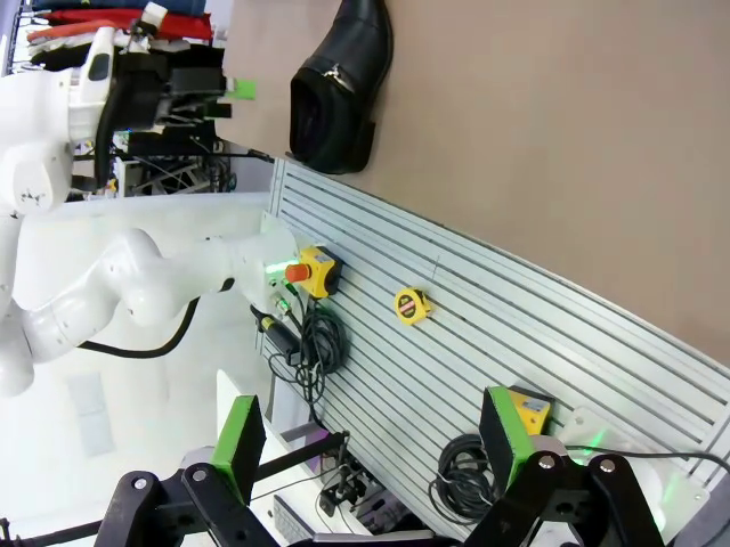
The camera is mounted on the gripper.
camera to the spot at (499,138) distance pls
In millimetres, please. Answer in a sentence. It's 394 millimetres away.
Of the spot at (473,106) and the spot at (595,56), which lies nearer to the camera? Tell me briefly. The spot at (595,56).
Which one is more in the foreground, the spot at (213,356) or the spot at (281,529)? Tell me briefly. The spot at (281,529), by the look of it.
